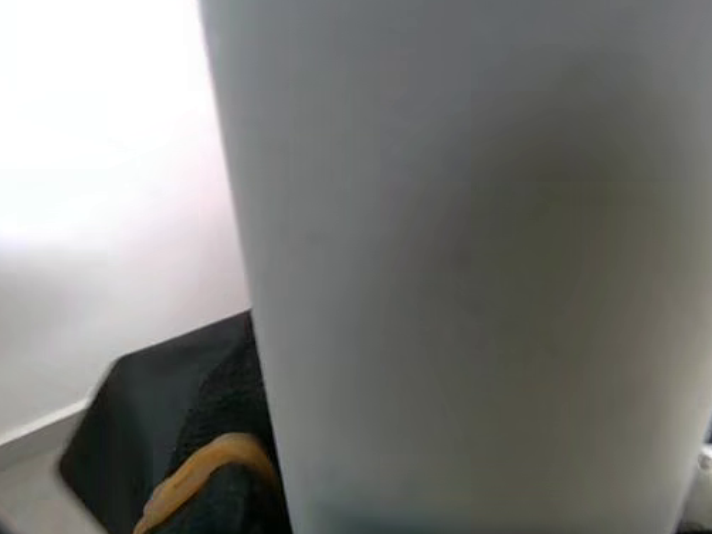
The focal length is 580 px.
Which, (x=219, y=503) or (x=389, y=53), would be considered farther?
(x=219, y=503)

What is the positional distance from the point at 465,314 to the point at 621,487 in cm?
2.7

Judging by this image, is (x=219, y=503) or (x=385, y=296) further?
(x=219, y=503)

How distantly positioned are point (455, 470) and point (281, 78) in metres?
0.039

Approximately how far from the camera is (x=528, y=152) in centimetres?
3.8

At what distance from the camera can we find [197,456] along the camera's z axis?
0.070 m

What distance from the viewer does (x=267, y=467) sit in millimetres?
70

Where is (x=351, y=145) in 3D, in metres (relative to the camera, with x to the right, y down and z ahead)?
(0.000, -0.008, 0.040)

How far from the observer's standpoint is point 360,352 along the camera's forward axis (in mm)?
51

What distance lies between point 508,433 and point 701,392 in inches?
0.75

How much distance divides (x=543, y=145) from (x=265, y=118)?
2.0 centimetres

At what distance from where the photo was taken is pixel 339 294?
0.048 metres

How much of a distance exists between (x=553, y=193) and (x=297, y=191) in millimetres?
19

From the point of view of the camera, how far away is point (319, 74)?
0.126 feet

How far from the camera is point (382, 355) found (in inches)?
1.97

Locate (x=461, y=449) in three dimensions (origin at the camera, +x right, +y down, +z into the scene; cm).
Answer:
(1.0, 1.7, 5.4)

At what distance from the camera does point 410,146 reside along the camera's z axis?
39 mm

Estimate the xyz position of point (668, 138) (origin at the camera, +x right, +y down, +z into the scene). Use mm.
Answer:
(21, -9, 38)

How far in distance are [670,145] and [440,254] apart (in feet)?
0.058

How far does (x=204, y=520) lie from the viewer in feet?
0.223
